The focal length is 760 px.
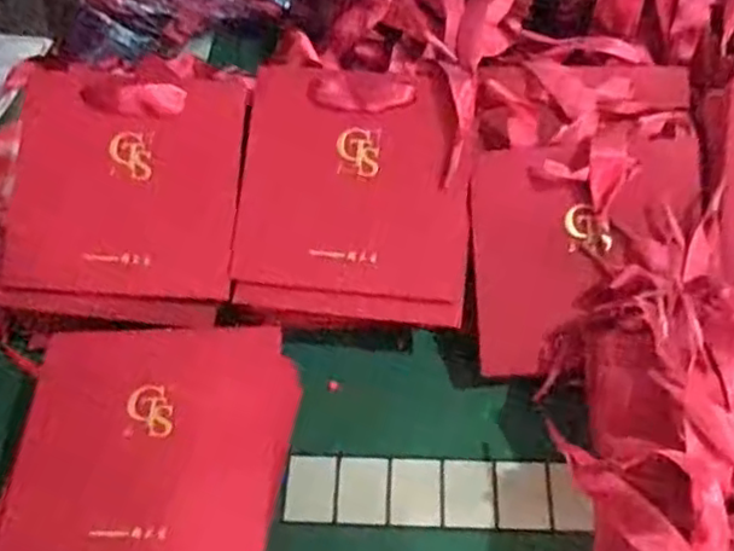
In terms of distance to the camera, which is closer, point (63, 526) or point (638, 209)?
point (63, 526)

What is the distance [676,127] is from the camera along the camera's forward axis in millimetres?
477

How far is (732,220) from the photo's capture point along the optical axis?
455 mm

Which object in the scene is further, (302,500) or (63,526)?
(302,500)

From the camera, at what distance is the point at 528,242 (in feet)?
1.553

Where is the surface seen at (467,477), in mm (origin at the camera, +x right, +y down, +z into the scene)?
(59, 119, 449)

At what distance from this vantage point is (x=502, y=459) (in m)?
0.453

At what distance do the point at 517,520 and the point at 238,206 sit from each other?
249 mm

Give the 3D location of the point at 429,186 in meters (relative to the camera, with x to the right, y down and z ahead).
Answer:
(0.038, -0.054, 0.465)

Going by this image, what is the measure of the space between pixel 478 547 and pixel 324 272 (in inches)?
7.20

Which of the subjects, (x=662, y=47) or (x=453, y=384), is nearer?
(x=453, y=384)

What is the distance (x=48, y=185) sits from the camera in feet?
1.519

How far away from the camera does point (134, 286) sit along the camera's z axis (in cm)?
46.5

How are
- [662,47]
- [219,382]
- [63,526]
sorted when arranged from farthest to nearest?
[662,47], [219,382], [63,526]

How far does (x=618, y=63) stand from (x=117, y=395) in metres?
0.384

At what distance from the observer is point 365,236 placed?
0.465 metres

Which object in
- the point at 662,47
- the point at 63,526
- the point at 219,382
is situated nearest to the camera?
the point at 63,526

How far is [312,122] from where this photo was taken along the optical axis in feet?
1.550

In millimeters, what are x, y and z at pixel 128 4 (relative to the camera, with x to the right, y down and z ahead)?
(-198, -225, 625)

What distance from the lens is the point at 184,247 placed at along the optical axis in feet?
1.541

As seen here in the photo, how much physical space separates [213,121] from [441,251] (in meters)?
0.165

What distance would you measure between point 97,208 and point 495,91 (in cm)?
25.9

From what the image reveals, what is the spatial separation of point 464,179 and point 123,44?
34.3cm
